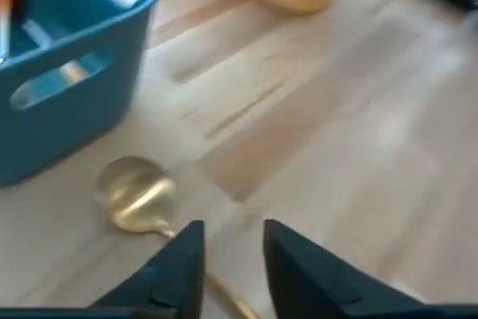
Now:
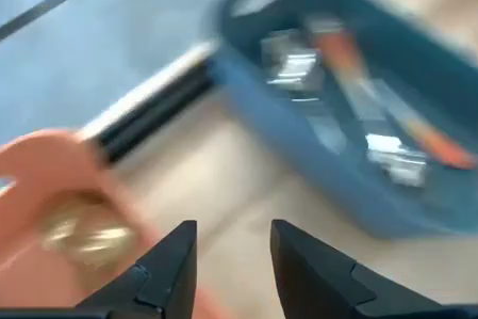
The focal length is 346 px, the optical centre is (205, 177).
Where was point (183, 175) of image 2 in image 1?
out of view
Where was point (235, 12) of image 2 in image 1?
out of view
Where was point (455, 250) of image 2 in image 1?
[60, 208]
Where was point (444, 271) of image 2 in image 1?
[34, 234]
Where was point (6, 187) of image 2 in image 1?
out of view
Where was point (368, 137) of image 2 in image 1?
hidden
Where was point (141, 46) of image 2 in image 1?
hidden
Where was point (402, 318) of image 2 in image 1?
on the gripper
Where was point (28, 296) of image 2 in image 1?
out of view
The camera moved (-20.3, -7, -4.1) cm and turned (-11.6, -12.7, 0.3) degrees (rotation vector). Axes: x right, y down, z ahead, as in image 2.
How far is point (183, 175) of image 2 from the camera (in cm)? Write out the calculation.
In image 1: out of view, so can't triangulate
Depth by eye ≈ 26.0 cm
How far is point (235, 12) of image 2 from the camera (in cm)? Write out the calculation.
In image 1: out of view, so can't triangulate
Depth by eye ≈ 23.4 cm
